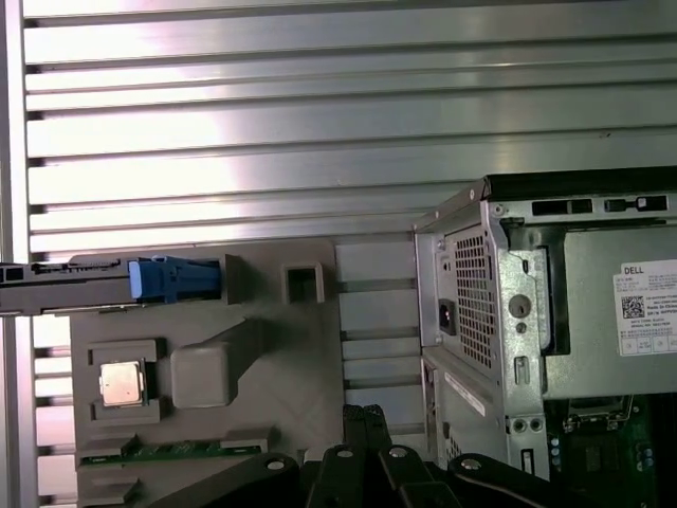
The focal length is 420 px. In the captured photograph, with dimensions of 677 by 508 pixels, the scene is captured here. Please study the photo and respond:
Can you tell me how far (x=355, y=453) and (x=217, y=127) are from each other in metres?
0.307

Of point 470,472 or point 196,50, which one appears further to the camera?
point 196,50

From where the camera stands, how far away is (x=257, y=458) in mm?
108

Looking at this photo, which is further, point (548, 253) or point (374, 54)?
point (374, 54)

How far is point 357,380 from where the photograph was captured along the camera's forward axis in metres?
0.345

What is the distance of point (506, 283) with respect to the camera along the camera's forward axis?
0.175 meters

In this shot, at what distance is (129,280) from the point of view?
0.189 meters

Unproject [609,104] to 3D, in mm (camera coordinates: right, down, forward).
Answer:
(231, -132, 353)

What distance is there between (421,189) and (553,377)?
19.8cm

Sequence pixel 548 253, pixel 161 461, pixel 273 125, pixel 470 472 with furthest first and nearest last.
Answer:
pixel 273 125 → pixel 161 461 → pixel 548 253 → pixel 470 472

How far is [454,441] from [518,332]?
0.113 metres

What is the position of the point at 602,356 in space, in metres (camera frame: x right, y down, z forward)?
(0.120, 0.044, 0.189)

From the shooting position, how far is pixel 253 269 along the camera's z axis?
341 mm

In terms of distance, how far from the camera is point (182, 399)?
0.652 feet

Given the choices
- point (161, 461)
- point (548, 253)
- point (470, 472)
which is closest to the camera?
point (470, 472)

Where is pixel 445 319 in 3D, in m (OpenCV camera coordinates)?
(0.079, 0.044, 0.307)

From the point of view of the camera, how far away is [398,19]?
35.3 cm

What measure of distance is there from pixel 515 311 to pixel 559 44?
0.970 feet

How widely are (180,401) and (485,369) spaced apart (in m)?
0.163

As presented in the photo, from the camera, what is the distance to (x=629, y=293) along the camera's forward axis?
19.0 centimetres

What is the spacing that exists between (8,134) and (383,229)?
0.325 meters

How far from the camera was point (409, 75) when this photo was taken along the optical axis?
352 mm

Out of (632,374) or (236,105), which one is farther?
(236,105)
